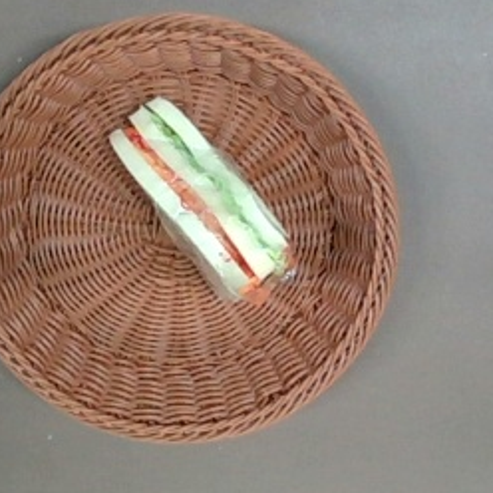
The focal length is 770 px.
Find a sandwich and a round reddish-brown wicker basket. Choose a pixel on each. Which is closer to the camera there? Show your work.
Sandwich: pixel (217, 217), depth ≈ 45.3 cm
Round reddish-brown wicker basket: pixel (102, 317), depth ≈ 56.3 cm
Compare the depths: 45.3 < 56.3
Closer to the camera: sandwich
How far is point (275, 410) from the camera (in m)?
0.539
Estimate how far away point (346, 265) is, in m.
0.539
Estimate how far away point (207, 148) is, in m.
0.483
